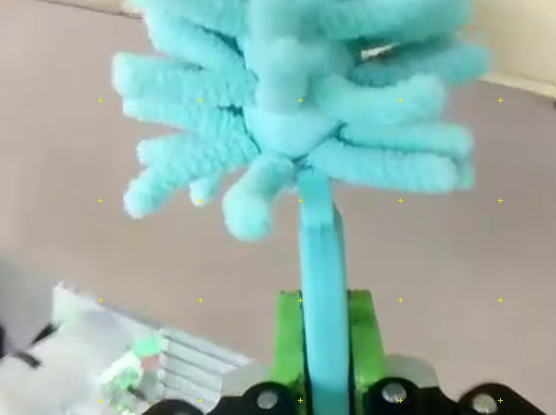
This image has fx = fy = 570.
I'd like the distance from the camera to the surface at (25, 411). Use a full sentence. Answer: The surface at (25, 411) appears at a camera distance of 68.3 centimetres.
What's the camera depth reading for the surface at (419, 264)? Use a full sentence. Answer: The z-distance from the camera to the surface at (419, 264) is 58.4 centimetres.
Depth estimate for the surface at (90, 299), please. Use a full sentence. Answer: Looking through the camera, the surface at (90, 299) is about 94.5 centimetres away.
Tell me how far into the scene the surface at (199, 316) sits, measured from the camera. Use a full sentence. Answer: The camera's distance to the surface at (199, 316) comes out to 70.3 centimetres.
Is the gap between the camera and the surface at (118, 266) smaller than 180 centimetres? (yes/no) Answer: yes
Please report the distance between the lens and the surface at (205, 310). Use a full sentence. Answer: The depth of the surface at (205, 310) is 69.8 centimetres.
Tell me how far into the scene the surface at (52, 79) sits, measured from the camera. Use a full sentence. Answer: From the lens, the surface at (52, 79) is about 73.9 centimetres away.
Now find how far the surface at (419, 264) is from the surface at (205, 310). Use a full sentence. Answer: Between the surface at (205, 310) and the surface at (419, 264), the distance is 27.4 centimetres.
